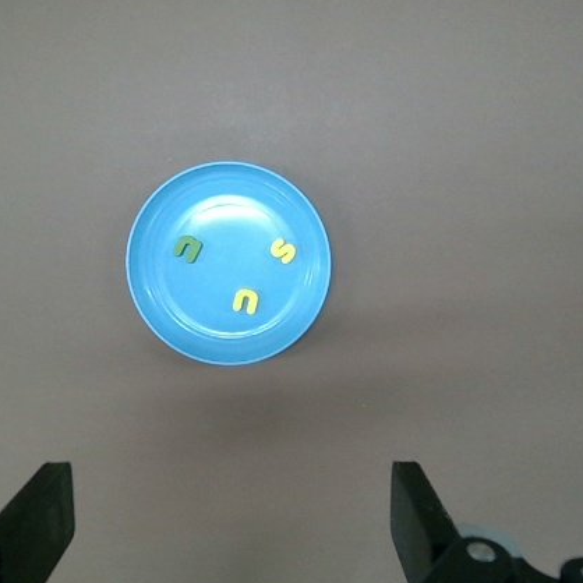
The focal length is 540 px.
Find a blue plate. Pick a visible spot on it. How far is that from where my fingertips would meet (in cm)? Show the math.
Where the fingertips would meet: pixel (234, 474), depth ≈ 16.4 cm
Blue plate: pixel (228, 246), depth ≈ 54.1 cm
Ahead = object depth - fingertip depth = 54.1 - 16.4 = 37.7 cm
Right of the fingertips ≈ -2.9 cm
Down from the fingertips ≈ -8.6 cm
Total distance = sqrt(ahead^2 + right^2 + down^2) = sqrt(37.7^2 + (-2.9)^2 + (-8.6)^2) = 38.8 cm
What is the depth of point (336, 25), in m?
0.52
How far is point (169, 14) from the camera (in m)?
0.52
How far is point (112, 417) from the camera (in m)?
0.56
